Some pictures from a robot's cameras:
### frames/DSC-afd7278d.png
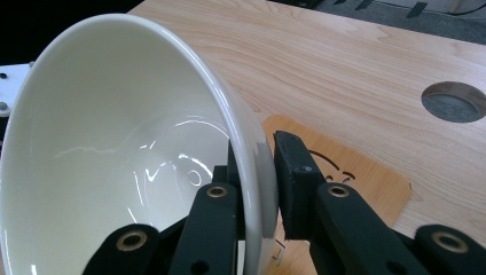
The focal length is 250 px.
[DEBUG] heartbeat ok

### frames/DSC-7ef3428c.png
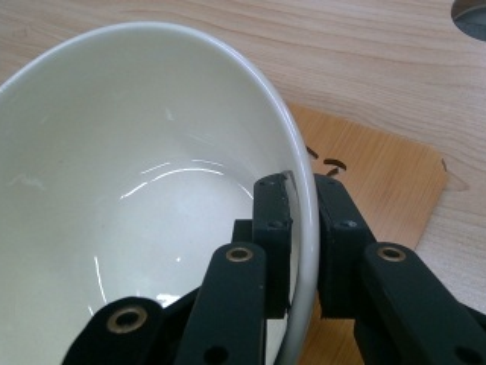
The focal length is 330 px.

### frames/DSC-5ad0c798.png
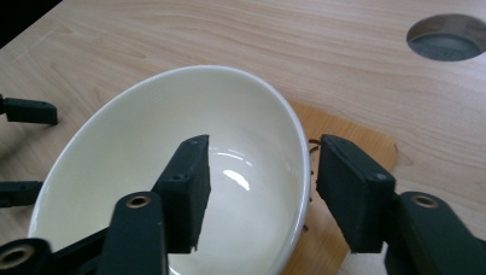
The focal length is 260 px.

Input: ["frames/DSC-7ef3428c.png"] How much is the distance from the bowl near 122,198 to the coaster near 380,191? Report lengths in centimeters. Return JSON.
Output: {"result_cm": 13.1}
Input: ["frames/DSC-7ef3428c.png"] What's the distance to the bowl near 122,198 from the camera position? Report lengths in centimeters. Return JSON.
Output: {"result_cm": 18.1}
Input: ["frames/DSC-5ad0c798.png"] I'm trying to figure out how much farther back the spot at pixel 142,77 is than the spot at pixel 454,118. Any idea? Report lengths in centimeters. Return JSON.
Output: {"result_cm": 11.0}
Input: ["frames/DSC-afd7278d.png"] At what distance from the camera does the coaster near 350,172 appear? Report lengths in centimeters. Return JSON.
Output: {"result_cm": 20.6}
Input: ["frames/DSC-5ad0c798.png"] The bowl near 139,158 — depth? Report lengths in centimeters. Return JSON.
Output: {"result_cm": 15.5}
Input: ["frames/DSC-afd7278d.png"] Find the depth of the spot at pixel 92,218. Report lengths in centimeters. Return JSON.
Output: {"result_cm": 16.8}
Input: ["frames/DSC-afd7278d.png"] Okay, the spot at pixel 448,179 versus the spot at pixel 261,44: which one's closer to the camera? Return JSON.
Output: {"result": "spot at pixel 448,179"}
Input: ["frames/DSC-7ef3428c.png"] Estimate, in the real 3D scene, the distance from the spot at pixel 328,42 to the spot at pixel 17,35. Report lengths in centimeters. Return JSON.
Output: {"result_cm": 28.1}
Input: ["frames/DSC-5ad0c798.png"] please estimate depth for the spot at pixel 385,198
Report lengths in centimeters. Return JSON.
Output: {"result_cm": 7.0}
